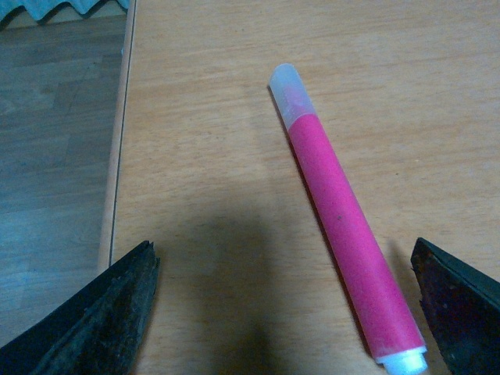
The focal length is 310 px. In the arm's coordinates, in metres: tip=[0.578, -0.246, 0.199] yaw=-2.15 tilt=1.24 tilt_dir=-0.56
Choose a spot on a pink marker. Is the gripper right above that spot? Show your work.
Pink marker: pixel (340, 223)
Where the gripper would land: (275, 275)
Error right in the picture ≈ 0.023 m
Error up in the picture ≈ 0.013 m
Picture right, in the arm's axes = (cos(yaw), sin(yaw)) = (cos(-2.15), sin(-2.15)) = (-0.547, -0.837)
Picture up, in the arm's axes = (-sin(yaw), cos(yaw)) = (0.837, -0.547)
Move = error right × picture right + error up × picture up = 0.023 × (-0.547, -0.837) + 0.013 × (0.837, -0.547) = (-0.002, -0.026) m
New position = tip + move = (0.578, -0.246) + (-0.002, -0.026) = (0.576, -0.272) m
Distance to move = √((-0.002)² + (-0.026)²) = 0.026 m
Lined up (within 0.02 m)? 0.026 ≥ 0.02, so no
